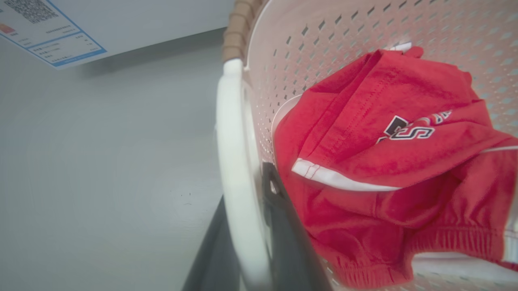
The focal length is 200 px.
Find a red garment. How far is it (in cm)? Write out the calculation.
Pixel: (398, 162)
Edges: (385, 51), (412, 277)
Apparent size = sqrt((412 - 385)**2 + (277 - 51)**2) = 228 px
True size ~ 18.0 cm
Depth = focal length * true size / apparent size = 200 * 18.0 / 228 = 15.8 cm
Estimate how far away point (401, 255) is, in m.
0.156
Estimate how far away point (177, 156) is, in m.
0.229
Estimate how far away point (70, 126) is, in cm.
23.4
